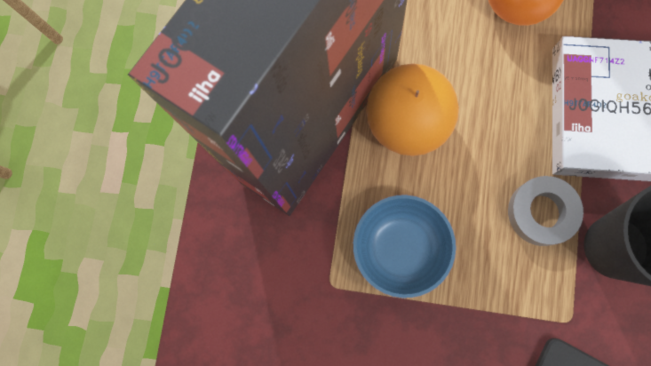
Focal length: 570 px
Operator: From where this photo was taken, how far away is the box @ (x=278, y=59)?
[A] 273 mm
[B] 155 mm
Robot: A
Operator: how far between the box @ (x=278, y=59) and the bowl @ (x=404, y=246)
[A] 291 mm
[B] 527 mm
Robot: A
Operator: For the bowl @ (x=404, y=246) and point (x=50, y=107), which is farther from the camera?
[A] point (x=50, y=107)
[B] the bowl @ (x=404, y=246)
Robot: A
Operator: How far off is point (x=377, y=51) from whoever took this picture?
[A] 458 mm
[B] 661 mm
Robot: A
Operator: Distance between point (x=459, y=123) and point (x=377, y=51) please
[A] 133 mm
[B] 69 mm
[C] 36 mm
Robot: A
